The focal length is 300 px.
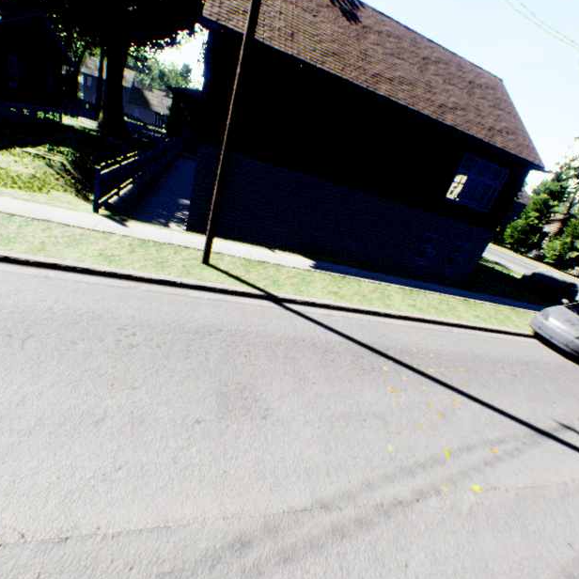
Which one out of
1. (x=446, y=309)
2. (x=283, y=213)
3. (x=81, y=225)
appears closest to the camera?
(x=81, y=225)

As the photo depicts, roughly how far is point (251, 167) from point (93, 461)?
1082 cm

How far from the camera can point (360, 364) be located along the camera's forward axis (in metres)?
5.55

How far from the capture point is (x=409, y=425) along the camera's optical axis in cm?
445

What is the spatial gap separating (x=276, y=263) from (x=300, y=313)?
2620 mm

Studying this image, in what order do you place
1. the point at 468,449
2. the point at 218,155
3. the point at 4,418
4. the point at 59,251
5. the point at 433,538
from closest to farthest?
1. the point at 4,418
2. the point at 433,538
3. the point at 468,449
4. the point at 59,251
5. the point at 218,155

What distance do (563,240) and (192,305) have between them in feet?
151

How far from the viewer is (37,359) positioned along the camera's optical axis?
11.8ft

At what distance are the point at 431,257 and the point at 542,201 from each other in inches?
1364

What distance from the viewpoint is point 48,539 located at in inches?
87.1

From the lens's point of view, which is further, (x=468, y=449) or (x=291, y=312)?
(x=291, y=312)

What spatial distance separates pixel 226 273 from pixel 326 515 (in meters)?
5.27

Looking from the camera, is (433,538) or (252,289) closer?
(433,538)

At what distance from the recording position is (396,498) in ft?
10.9

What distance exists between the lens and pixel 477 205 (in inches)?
670

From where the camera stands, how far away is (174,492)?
2.74 meters

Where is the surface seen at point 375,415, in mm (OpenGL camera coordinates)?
(1259, -1851, -4422)

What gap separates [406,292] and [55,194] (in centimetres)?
1170

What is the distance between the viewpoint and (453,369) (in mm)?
6399

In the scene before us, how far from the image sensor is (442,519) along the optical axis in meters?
3.27

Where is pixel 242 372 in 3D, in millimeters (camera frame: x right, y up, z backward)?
(-696, -1222, -4417)

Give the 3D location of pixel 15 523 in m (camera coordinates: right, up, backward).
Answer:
(-2.04, -1.74, -2.24)

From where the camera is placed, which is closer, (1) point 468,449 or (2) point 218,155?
(1) point 468,449
